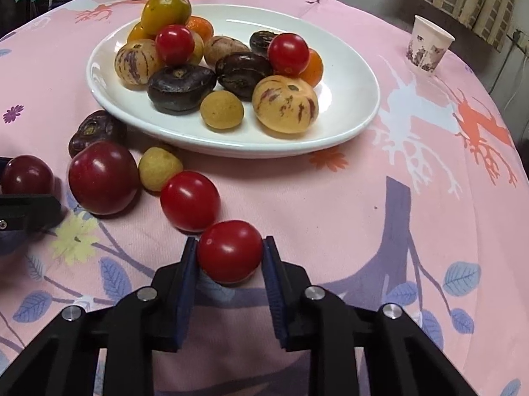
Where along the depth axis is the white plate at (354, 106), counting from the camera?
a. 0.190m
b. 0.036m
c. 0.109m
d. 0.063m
a.
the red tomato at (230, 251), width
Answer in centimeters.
2.9cm
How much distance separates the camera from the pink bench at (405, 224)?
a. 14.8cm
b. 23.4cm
a.
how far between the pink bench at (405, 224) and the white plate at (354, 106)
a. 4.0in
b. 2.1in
a.
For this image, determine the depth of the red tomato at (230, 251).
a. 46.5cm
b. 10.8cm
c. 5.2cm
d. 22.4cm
b.
